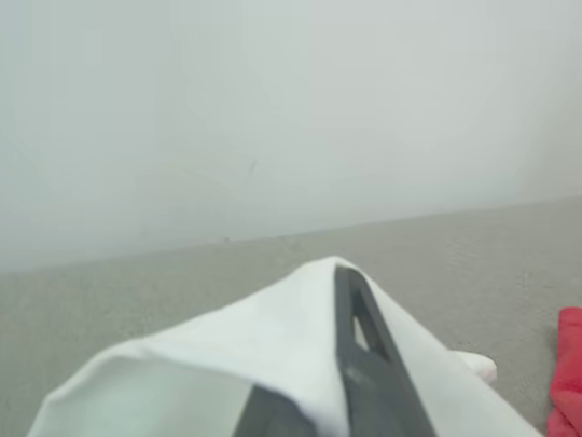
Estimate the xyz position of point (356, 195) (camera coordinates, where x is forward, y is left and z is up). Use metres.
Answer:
(0.661, -0.084, 0.028)

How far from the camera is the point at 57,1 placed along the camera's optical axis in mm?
464

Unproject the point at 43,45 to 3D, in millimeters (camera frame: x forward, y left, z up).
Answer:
(471, 213, 149)

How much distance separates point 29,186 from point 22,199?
0.58 inches

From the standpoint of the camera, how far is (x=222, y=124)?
56.1 cm

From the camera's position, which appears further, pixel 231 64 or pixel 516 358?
pixel 231 64

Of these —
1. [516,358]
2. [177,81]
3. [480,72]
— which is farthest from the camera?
[480,72]

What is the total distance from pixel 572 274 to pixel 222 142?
1.214 ft

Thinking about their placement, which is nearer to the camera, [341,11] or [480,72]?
[341,11]

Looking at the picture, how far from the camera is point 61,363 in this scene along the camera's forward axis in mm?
299

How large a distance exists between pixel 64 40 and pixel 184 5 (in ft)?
0.37

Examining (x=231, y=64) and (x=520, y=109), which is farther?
(x=520, y=109)

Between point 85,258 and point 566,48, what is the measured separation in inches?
26.46

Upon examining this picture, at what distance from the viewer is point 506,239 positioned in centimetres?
51.7

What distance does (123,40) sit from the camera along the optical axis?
495mm

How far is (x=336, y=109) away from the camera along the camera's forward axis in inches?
23.98

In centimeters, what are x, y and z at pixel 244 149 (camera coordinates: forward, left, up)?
(58.0, 4.9, 7.4)

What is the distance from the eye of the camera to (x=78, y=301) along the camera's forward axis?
0.37 meters

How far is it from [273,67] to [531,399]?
1.331 ft

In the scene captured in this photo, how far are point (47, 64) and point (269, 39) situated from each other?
0.693 feet

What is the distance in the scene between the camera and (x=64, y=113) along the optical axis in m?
0.50

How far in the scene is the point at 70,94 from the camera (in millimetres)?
493

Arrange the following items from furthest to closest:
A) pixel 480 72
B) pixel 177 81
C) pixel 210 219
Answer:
pixel 480 72 → pixel 210 219 → pixel 177 81
